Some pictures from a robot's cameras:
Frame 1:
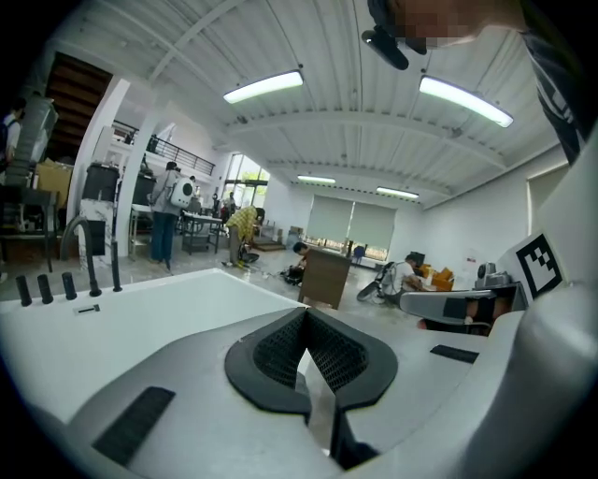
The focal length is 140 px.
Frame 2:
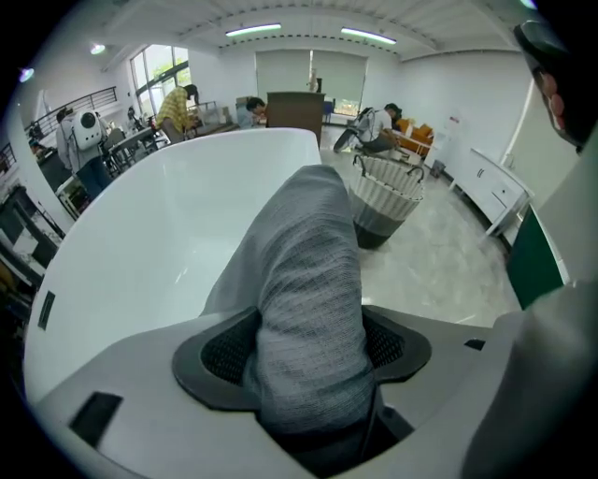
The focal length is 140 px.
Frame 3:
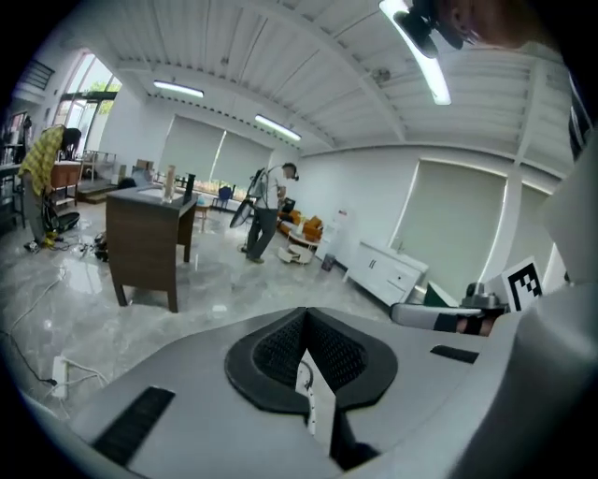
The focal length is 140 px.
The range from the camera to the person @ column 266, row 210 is 1.76 meters.
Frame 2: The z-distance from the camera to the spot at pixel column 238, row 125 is 3.64 meters.
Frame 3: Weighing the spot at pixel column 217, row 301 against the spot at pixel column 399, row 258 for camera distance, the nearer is the spot at pixel column 217, row 301.
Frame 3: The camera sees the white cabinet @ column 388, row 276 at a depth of 1.76 meters.
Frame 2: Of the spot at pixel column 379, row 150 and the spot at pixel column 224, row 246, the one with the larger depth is the spot at pixel column 379, row 150.
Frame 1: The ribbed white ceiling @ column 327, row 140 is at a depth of 2.66 meters.
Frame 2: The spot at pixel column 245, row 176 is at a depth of 0.49 meters.
